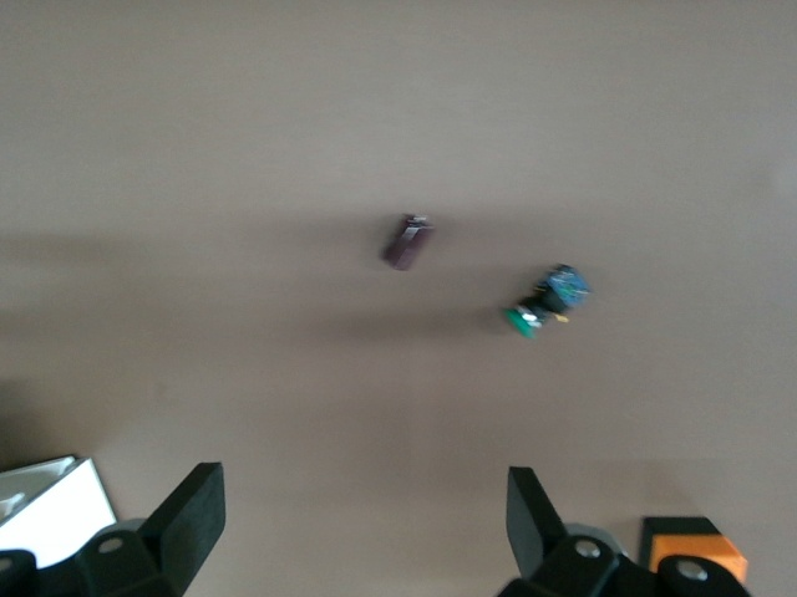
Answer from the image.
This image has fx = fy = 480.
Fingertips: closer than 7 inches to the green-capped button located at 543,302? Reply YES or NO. NO
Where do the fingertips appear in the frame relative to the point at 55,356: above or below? below
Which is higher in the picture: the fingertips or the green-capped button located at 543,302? the green-capped button located at 543,302
